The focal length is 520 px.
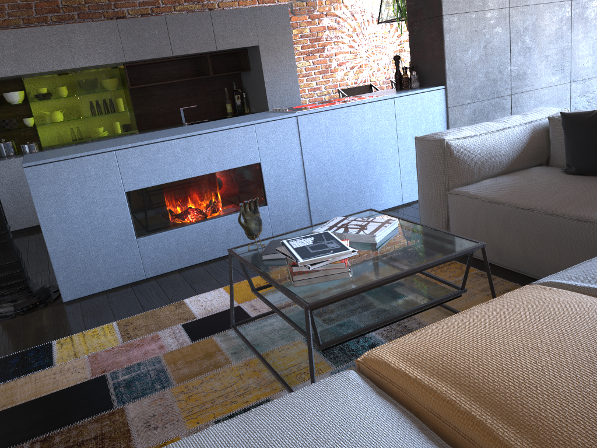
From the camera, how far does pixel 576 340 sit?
1.22 metres

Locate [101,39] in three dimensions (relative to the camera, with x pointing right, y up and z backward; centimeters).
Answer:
(-187, 178, -491)

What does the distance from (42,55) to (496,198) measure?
4194 mm

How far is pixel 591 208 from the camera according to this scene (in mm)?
2217

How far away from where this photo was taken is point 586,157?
2.62m

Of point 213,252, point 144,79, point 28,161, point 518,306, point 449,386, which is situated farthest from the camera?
point 144,79

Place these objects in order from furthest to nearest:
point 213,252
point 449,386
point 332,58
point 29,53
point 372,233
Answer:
point 332,58 > point 29,53 > point 213,252 > point 372,233 > point 449,386

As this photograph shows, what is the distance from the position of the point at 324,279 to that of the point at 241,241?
5.69ft

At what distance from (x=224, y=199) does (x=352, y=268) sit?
167cm

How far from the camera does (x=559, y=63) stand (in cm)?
442

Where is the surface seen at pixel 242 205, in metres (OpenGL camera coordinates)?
(-0.23, 0.09, -2.15)

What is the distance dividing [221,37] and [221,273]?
3.19 meters

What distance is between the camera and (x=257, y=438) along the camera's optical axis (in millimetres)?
1115

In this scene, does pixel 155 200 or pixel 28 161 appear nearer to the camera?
pixel 28 161

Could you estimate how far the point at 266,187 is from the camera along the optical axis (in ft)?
11.4

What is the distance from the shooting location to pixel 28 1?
5.18 m

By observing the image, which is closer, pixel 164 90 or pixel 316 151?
pixel 316 151

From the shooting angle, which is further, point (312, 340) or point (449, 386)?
point (312, 340)

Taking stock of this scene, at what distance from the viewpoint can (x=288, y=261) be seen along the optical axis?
191 cm

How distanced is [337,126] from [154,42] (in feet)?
8.32

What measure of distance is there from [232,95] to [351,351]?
470 cm

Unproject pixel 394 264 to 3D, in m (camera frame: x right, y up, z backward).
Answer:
(0.34, -0.13, -1.85)

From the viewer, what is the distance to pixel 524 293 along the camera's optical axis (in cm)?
159
